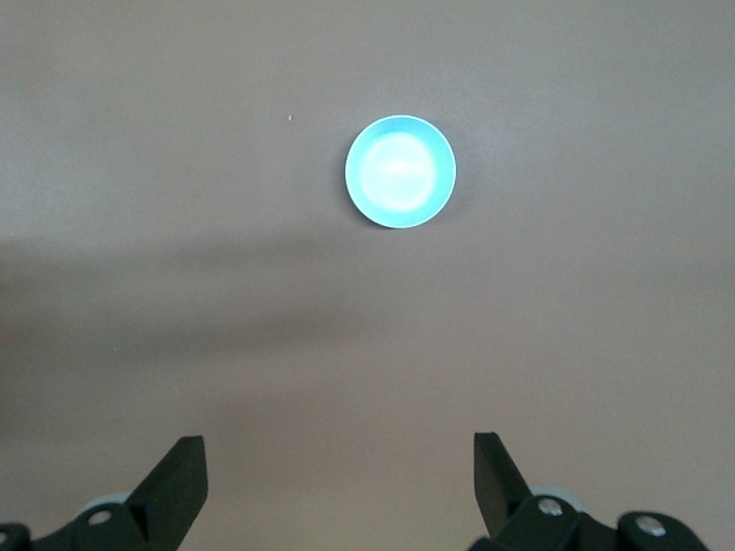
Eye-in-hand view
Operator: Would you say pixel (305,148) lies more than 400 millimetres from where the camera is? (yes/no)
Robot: Yes.
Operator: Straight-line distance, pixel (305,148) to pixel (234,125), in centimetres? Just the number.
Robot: 8.4
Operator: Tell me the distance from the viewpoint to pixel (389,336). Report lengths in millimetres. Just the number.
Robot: 568
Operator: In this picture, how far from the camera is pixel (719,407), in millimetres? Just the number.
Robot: 591
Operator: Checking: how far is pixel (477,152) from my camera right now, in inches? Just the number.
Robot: 20.8
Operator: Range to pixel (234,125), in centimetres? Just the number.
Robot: 52.0
